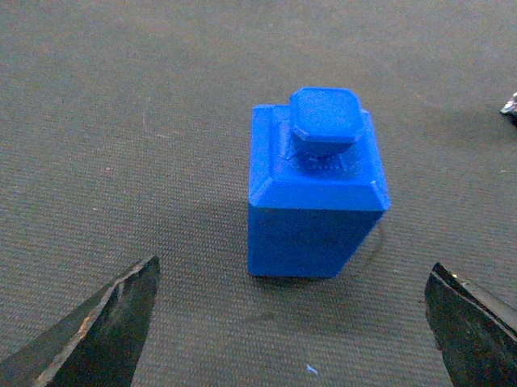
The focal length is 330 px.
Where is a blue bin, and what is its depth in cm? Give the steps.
Pixel: (318, 197)
Endpoints: (249, 181), (385, 183)
Size in the image = √((385 − 249)² + (183 − 181)²) = 136 px
Actual size ≈ 4.5 cm
Distance = focal length × actual size ÷ size in the image = 330 × 4.5 ÷ 136 = 10.9 cm
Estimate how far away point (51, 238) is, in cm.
17.0
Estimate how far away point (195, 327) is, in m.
0.15
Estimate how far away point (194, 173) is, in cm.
19.8
